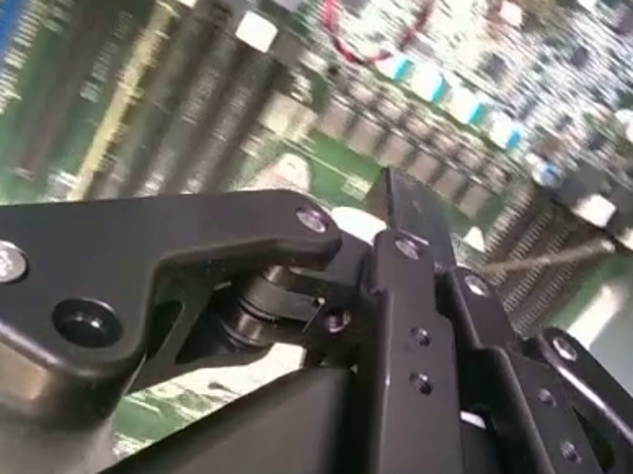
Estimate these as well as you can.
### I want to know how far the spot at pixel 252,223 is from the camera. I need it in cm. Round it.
10 centimetres

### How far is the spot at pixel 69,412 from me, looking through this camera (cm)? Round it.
7 centimetres

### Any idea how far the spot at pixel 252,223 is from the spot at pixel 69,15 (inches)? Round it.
4 inches

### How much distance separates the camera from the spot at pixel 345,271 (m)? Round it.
0.11 metres

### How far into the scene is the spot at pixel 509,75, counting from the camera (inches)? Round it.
7 inches

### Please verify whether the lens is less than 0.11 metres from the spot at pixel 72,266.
Yes

